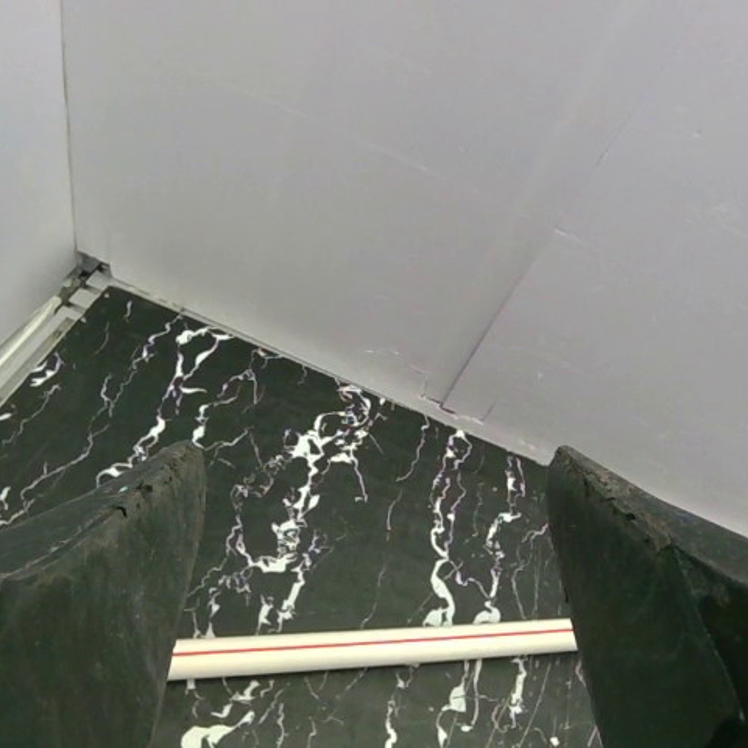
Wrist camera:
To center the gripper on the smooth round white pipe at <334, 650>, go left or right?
left
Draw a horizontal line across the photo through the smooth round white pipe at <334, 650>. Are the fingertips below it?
no
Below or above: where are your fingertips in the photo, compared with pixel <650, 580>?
above
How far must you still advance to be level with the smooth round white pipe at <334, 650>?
~0.074 meters
